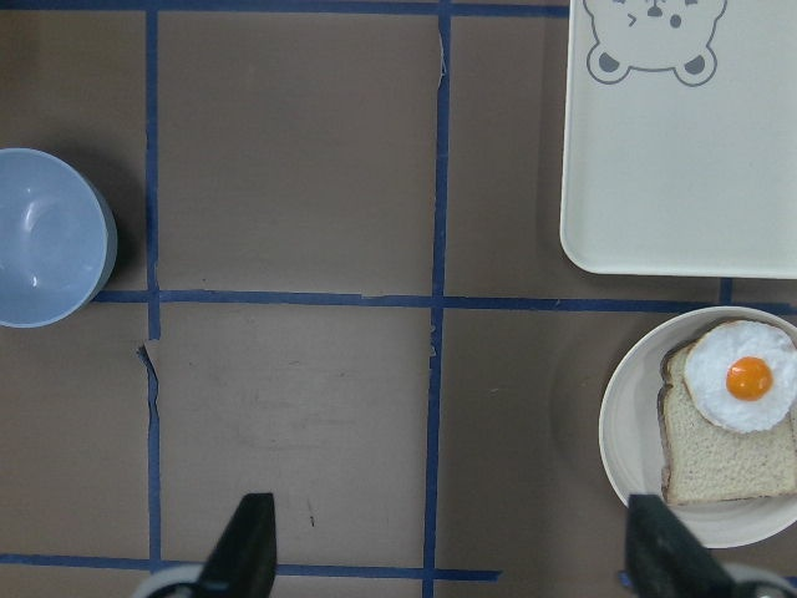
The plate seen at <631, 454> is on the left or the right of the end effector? right
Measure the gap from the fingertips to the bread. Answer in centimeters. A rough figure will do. 40 centimeters
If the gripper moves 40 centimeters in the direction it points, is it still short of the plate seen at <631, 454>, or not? nope
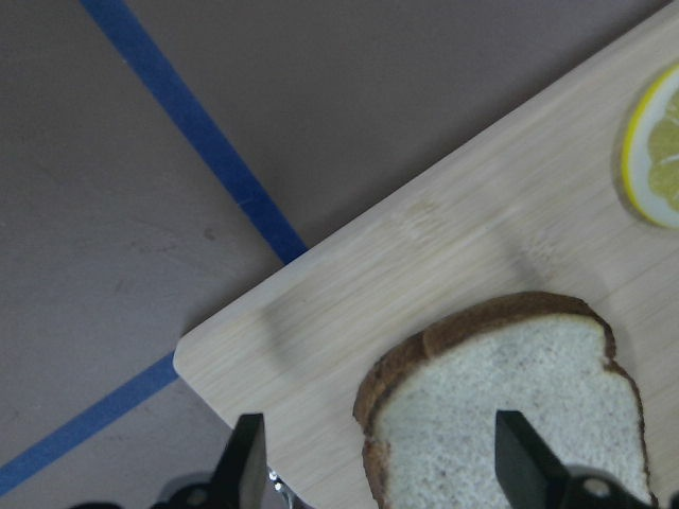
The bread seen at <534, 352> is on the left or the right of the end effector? right
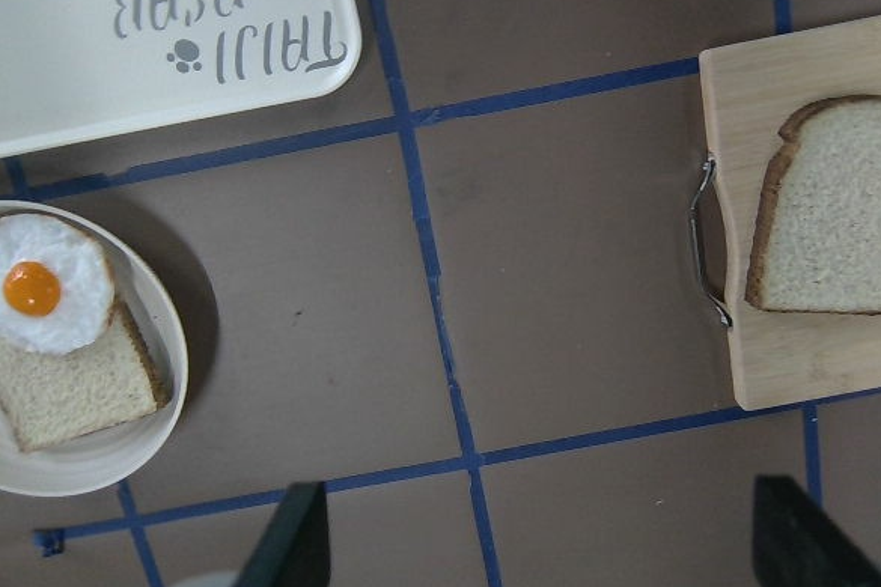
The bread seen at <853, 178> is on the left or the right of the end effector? right
